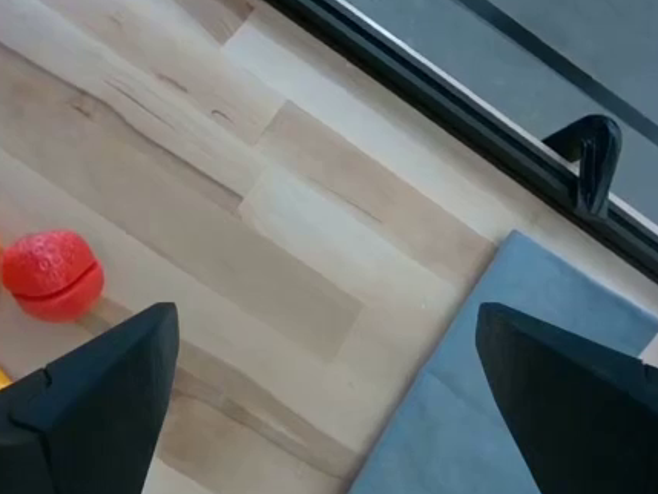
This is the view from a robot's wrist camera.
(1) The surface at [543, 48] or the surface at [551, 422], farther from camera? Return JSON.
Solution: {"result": "surface at [543, 48]"}
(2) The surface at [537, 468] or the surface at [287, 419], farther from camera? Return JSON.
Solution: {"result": "surface at [287, 419]"}
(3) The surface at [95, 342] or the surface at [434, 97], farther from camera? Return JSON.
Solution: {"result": "surface at [434, 97]"}
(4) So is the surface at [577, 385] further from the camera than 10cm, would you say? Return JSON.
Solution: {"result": false}
